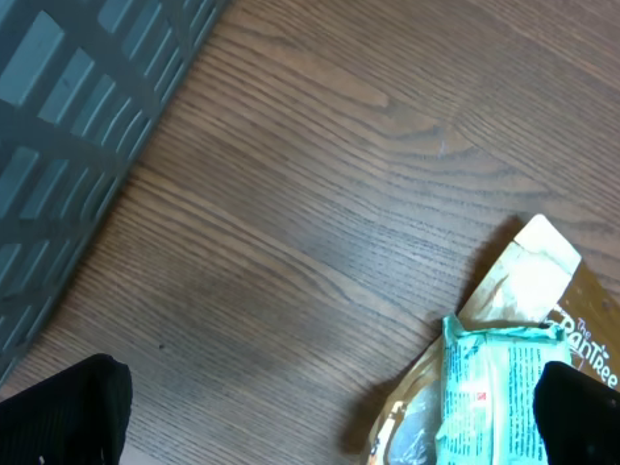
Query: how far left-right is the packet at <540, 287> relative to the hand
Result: right: 13.2 centimeters
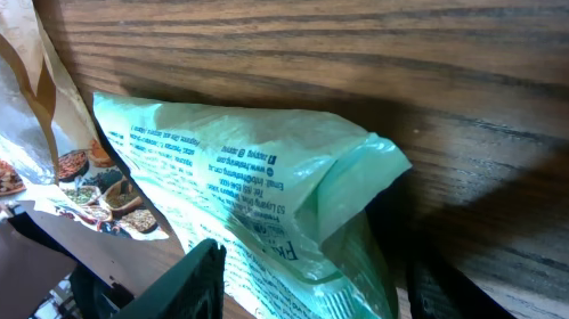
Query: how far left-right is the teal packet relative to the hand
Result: left: 1.5 centimeters
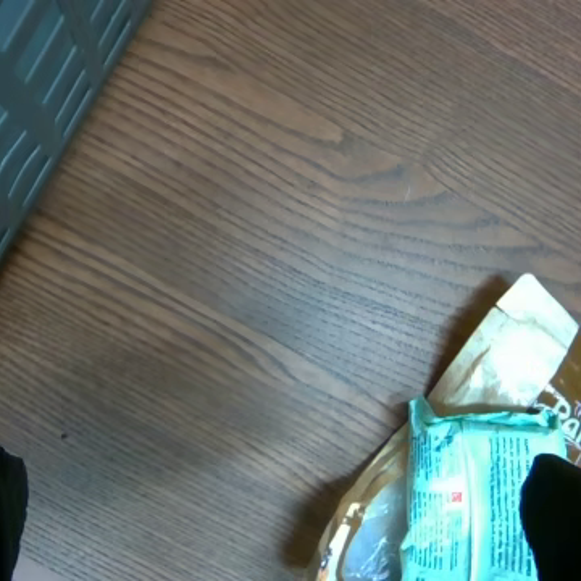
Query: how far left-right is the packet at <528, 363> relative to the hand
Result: right: 13.2 centimeters
